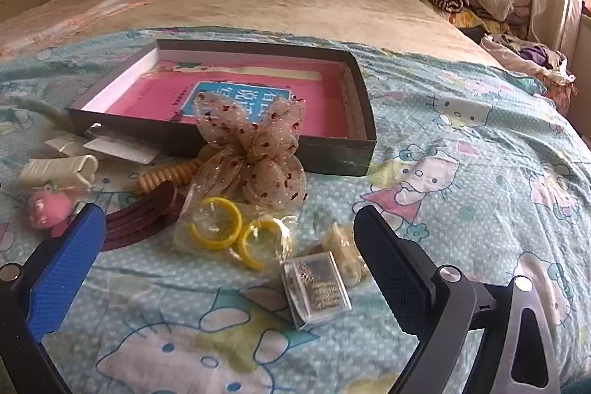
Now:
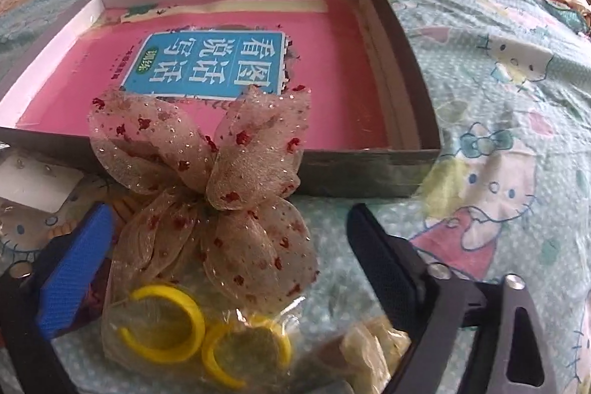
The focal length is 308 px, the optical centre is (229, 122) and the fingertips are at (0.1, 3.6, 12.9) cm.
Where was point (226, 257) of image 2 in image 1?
[258, 182]
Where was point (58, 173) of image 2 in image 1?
[143, 148]
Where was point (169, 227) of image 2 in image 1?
[228, 166]
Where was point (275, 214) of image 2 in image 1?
[286, 161]
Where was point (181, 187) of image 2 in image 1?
[237, 146]
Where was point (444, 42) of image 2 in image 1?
[400, 101]
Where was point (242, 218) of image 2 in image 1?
[268, 162]
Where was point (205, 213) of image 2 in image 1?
[247, 164]
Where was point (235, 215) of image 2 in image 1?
[264, 161]
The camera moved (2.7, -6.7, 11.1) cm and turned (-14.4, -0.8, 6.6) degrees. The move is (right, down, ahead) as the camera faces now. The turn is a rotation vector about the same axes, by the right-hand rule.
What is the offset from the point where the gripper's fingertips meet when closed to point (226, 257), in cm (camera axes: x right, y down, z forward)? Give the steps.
Match in image 1: (258, 182)
Lens distortion: small
Without the rotation = (258, 182) rotated by (14.4, 0.8, -6.6) degrees = (264, 100)
Parallax in y = 100 − 257 = -157 px
Pixels from centre = 100 − 122 = -22 px
Depth = (focal length × move down − pixels from centre × move ahead) / parallax = (308 × (-6.7) − (-22) × 11.1) / (-157) = (-2063.6 − (-244.2)) / (-157) = -1819.4 / (-157) = 11.6 cm
Right of the camera ≈ -0.1 cm
Down from the camera ≈ 5.4 cm
From the fingertips = (right, down, depth) − fingertips = (-0.1, 5.4, 11.6) − (0.1, 3.6, 12.9) = (-0.2, 1.8, -1.3) cm
Would the fingertips close on that exact spot? maybe
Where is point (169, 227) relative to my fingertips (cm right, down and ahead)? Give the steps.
Match in image 1: (228, 166)
Lens distortion: small
Without the rotation = (228, 166) rotated by (14.4, 0.8, -6.6) degrees = (233, 88)
Parallax in y = 88 − 227 = -139 px
Pixels from centre = 88 − 122 = -34 px
Depth = (focal length × move down − pixels from centre × move ahead) / parallax = (308 × (-6.7) − (-34) × 11.1) / (-139) = (-2063.6 − (-377.4)) / (-139) = -1686.2 / (-139) = 12.1 cm
Right of the camera ≈ -2.5 cm
Down from the camera ≈ 4.4 cm
From the fingertips = (right, down, depth) − fingertips = (-2.5, 4.4, 12.1) − (0.1, 3.6, 12.9) = (-2.6, 0.8, -0.8) cm
Would the fingertips close on that exact spot? maybe
